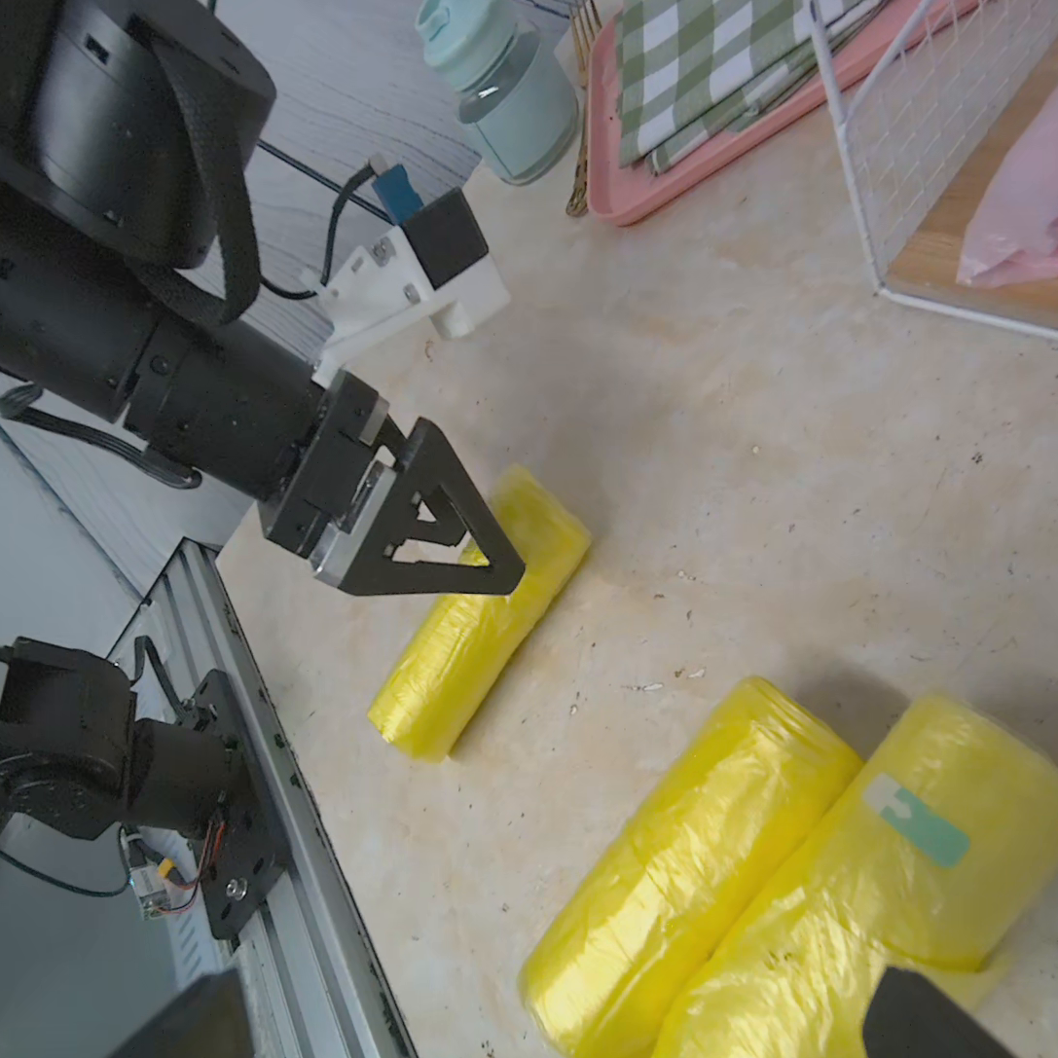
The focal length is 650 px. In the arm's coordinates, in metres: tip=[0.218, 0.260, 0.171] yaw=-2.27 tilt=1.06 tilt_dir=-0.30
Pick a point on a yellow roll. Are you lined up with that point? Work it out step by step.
Yellow roll: at (734, 807)
Spot straight below the gripper: (805, 986)
Offset right in the image: about -0.016 m
Offset up in the image: about 0.045 m
Image right, in the arm's axes = (cos(yaw), sin(yaw)) = (cos(-2.27), sin(-2.27)) = (-0.644, -0.765)
Image up, in the arm's axes = (-sin(yaw), cos(yaw)) = (0.765, -0.644)
Move = offset right * image right + offset up * image up = -0.016 * (-0.644, -0.765) + 0.045 * (0.765, -0.644) = (0.045, -0.017) m
New position = tip + move = (0.218, 0.260) + (0.045, -0.017) = (0.263, 0.243) m
Length of the move = sqrt(0.045^2 + (-0.017)^2) = 0.048 m
Lined up (within 0.02 m)? 0.048 >= 0.02, so no
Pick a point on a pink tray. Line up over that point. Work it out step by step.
Pink tray: at (623, 191)
Spot straight below the gripper: (805, 986)
Offset right in the image: about -0.060 m
Offset up in the image: about 0.421 m
Image right, in the arm's axes = (cos(yaw), sin(yaw)) = (cos(-2.27), sin(-2.27)) = (-0.644, -0.765)
Image up, in the arm's axes = (-sin(yaw), cos(yaw)) = (0.765, -0.644)
Move = offset right * image right + offset up * image up = -0.060 * (-0.644, -0.765) + 0.421 * (0.765, -0.644) = (0.361, -0.225) m
New position = tip + move = (0.218, 0.260) + (0.361, -0.225) = (0.579, 0.035) m
Length of the move = sqrt(0.361^2 + (-0.225)^2) = 0.425 m
Lined up before moving (within 0.02 m)? 0.425 >= 0.02, so no
